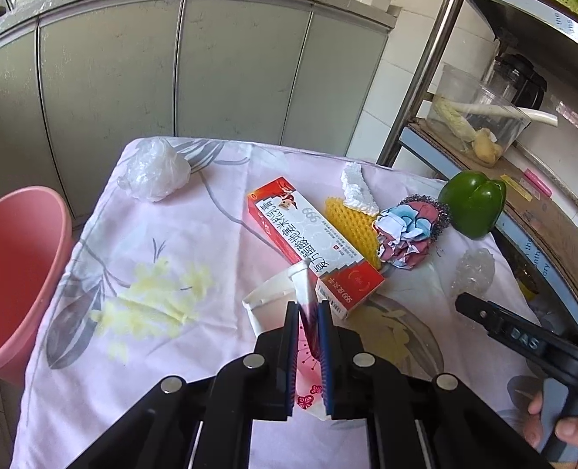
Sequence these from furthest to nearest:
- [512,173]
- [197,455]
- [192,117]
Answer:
[192,117]
[512,173]
[197,455]

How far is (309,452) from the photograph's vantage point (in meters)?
0.125

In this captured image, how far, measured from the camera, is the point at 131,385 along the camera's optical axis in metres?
0.131

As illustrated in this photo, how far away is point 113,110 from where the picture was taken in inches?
21.89

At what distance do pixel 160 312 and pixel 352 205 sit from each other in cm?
19.8

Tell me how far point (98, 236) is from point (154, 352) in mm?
118

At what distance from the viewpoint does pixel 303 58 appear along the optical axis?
745 mm

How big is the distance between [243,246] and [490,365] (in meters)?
0.263

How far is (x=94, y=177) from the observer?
0.648 meters

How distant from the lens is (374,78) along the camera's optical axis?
36.84 inches

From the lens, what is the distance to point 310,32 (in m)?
0.676

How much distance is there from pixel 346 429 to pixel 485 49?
3.209 feet

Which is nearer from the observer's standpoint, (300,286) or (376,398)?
(376,398)

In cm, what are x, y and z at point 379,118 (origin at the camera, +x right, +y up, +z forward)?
(36.7, 48.5, 99.4)

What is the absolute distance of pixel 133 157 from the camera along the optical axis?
224mm

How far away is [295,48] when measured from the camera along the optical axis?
2.307 feet

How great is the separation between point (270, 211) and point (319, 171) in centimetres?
11.9

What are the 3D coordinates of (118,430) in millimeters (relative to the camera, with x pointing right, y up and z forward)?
(-46, -50, 45)

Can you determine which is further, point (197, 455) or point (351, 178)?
point (351, 178)

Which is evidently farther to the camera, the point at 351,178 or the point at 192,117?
the point at 192,117

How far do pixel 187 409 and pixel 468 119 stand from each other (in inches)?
25.46

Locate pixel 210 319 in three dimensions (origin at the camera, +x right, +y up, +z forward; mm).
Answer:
(-57, -60, 179)

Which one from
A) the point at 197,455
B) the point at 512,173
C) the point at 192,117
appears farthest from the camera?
the point at 192,117
